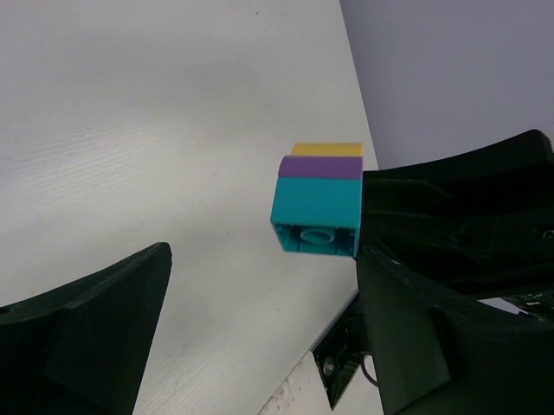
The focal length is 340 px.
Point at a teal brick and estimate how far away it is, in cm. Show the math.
Location: (316, 212)
Edge pixels: (271, 214), (360, 218)
Size in pixels = √((360 − 271)² + (218 − 214)²) = 89 px
True size ≈ 3.1 cm
Depth = focal length × true size ÷ size in pixels = 340 × 3.1 ÷ 89 = 11.8 cm
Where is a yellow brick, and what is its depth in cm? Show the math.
Location: (303, 149)
Edge pixels: (293, 149), (363, 149)
Size in pixels = 363 − 293 = 70 px
True size ≈ 3.1 cm
Depth = focal length × true size ÷ size in pixels = 340 × 3.1 ÷ 70 = 15.1 cm
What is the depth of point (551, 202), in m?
0.160
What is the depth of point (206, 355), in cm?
36.2
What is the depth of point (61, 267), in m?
0.263
